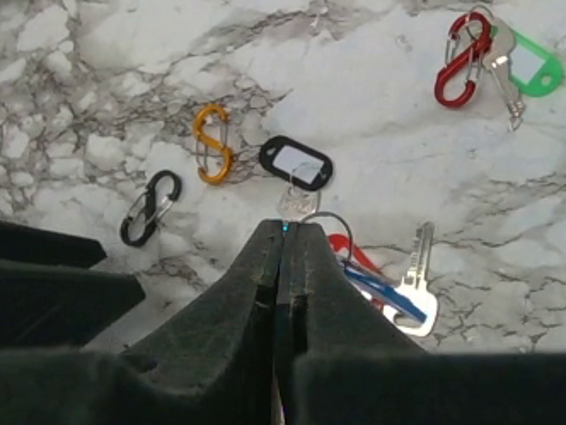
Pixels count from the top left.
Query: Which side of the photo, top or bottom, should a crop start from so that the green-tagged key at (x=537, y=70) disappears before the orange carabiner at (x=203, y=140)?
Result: top
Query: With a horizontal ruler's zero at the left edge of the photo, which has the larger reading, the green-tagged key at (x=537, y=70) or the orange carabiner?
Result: the green-tagged key
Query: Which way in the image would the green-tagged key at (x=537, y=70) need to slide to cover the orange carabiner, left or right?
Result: left
